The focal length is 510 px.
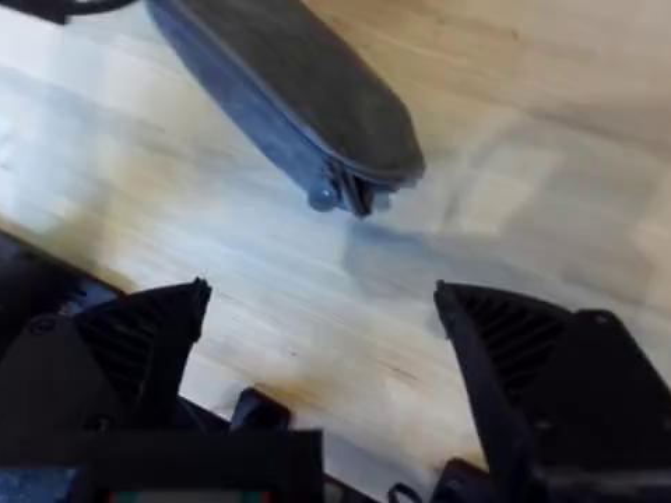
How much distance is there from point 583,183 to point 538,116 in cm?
4.9

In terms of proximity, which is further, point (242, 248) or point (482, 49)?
point (242, 248)

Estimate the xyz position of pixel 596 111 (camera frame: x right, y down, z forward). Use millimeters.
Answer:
(154, -83, 306)

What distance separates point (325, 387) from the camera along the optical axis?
1.350ft

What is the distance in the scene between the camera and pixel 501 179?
1.088ft

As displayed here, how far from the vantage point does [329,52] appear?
0.304 meters

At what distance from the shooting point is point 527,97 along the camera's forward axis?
1.035 ft

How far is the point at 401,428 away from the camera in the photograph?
0.400 meters

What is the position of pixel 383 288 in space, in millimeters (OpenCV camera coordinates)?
(35, 27, 375)

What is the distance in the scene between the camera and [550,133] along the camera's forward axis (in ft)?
1.038

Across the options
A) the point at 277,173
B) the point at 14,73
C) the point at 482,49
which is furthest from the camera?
the point at 14,73

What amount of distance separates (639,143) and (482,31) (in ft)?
0.371

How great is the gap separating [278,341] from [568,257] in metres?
0.222

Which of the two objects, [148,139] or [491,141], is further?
[148,139]

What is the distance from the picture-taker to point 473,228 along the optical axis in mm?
345

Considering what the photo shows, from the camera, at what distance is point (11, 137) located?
0.449 metres

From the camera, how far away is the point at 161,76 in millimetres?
388

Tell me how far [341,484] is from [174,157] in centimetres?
30.3

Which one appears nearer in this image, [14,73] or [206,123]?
[206,123]

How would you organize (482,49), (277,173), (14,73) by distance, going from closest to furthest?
(482,49) < (277,173) < (14,73)

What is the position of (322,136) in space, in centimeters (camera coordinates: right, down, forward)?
(-0.7, -6.2, 27.4)

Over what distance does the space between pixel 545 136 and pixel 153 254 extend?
316 millimetres

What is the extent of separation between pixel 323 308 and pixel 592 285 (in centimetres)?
18.4
